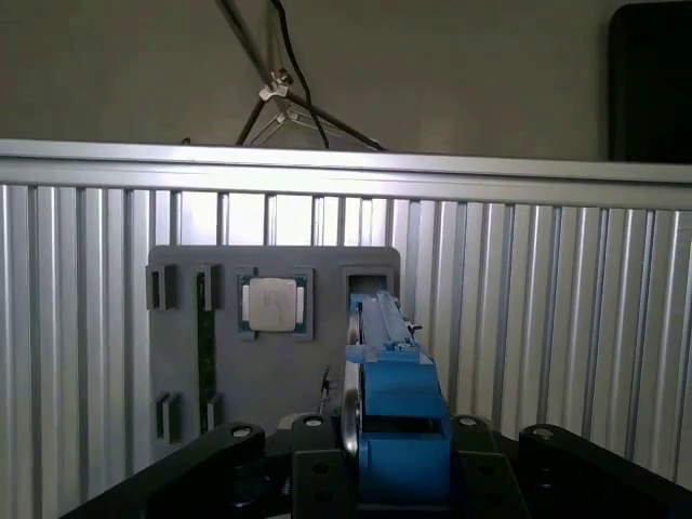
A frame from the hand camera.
(1) what is distance of the spot at (491, 117) to the camera
Give it in meters.
Solution: 1.173 m
(2) the spot at (334, 194) further from lens than the spot at (395, 448)
Solution: yes
(3) Depth of the spot at (349, 34) from the viewer (meters)?
Solution: 1.165 m
(4) Depth estimate for the spot at (100, 350), please. Give it in meters.
Solution: 0.358 m
(5) Guess how far the spot at (378, 114) is from the lens. Give it in meters.
Solution: 1.170 m
